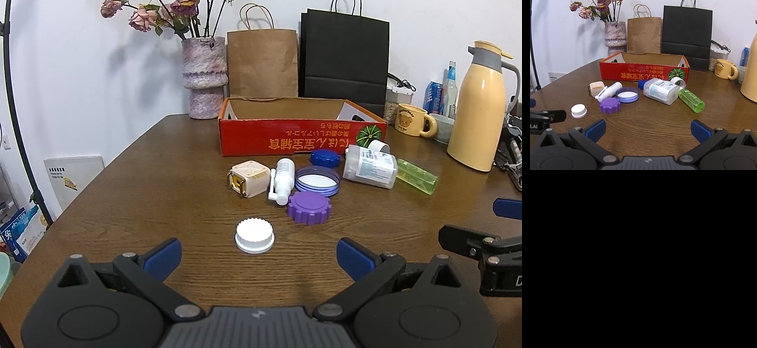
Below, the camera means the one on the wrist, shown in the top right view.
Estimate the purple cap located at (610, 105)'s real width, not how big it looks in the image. Best guess: 5.2 cm.
